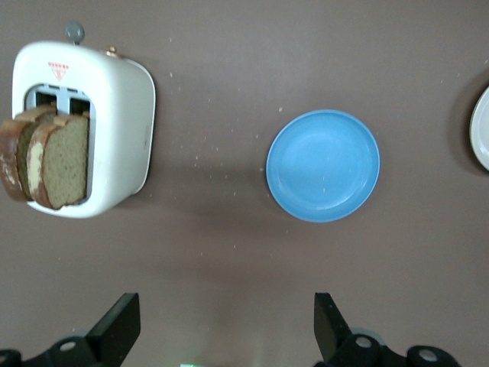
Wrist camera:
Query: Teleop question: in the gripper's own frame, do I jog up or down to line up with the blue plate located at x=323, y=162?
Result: up
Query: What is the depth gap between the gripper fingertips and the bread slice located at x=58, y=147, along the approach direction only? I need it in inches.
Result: 6.7
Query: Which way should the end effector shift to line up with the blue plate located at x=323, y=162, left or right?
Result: right
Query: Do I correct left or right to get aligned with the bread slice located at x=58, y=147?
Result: left
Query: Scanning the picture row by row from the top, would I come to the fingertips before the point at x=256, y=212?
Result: no
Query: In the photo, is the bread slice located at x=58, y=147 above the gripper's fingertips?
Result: yes
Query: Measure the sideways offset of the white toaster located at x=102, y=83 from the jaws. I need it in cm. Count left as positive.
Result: 16.5
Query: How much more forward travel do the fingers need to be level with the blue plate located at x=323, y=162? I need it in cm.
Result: 37.7
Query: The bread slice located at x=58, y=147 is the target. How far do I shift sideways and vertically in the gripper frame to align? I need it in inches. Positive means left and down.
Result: (7.8, -3.6)
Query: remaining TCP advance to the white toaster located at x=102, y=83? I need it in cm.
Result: 20.7
